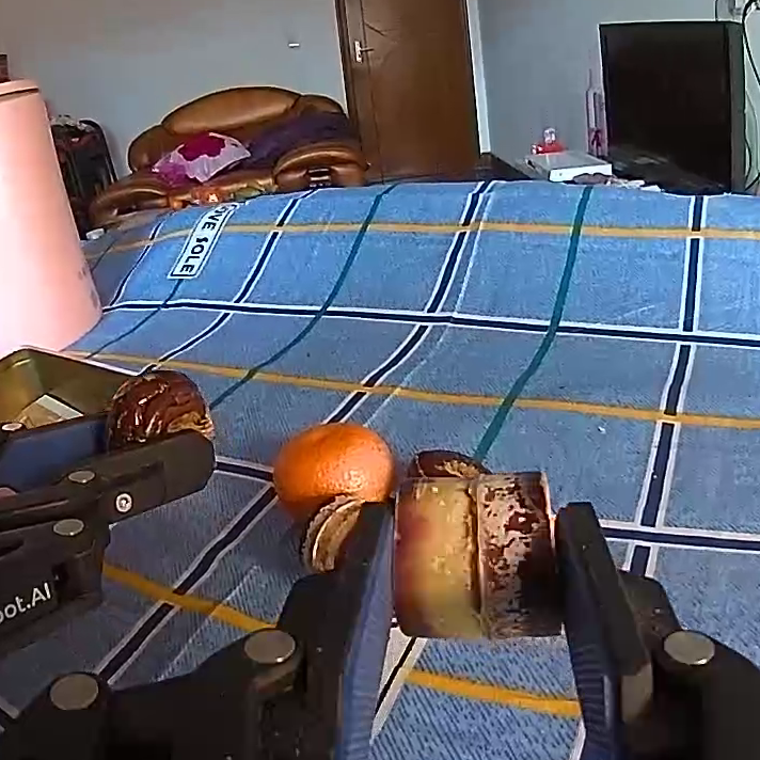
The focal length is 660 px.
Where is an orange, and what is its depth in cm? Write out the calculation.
Pixel: (323, 462)
Edge pixels: (273, 479), (392, 453)
Size in the image = sqrt((392 - 273)**2 + (479 - 453)**2) = 122 px
Real size ~ 4.6 cm
Depth = focal length * real size / size in the image = 660 * 4.6 / 122 = 24.9 cm
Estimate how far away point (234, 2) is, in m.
3.587
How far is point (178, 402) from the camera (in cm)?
17.6
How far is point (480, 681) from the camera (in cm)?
17.6
